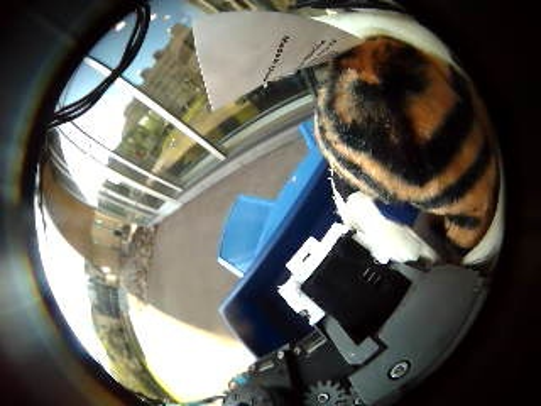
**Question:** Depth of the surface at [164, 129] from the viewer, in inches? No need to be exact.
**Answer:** 42 inches

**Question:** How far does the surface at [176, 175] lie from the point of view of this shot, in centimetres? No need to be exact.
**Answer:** 171 centimetres

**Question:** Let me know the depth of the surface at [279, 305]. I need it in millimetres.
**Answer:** 212 millimetres

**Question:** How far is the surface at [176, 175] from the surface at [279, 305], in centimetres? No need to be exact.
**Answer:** 218 centimetres

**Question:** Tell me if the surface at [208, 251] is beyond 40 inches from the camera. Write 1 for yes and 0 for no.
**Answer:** 1

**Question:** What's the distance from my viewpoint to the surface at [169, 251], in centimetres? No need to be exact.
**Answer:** 197 centimetres

